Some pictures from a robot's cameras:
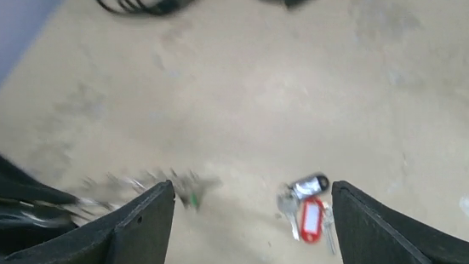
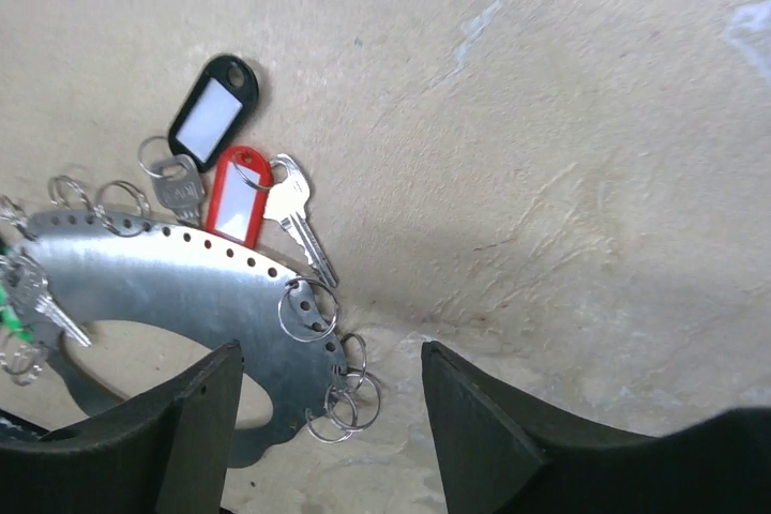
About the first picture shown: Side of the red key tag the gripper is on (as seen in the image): left
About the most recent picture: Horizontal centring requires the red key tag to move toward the right.
